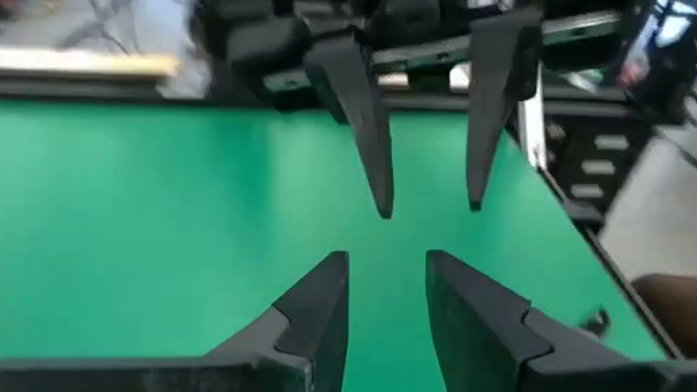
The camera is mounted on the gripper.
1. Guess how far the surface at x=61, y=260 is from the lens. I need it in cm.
Roughly 34.3 cm.
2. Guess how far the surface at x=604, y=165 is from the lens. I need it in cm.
Roughly 64.0 cm.
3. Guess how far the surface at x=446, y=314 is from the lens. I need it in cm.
Roughly 9.2 cm.
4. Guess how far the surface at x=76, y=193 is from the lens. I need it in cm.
Roughly 40.9 cm.
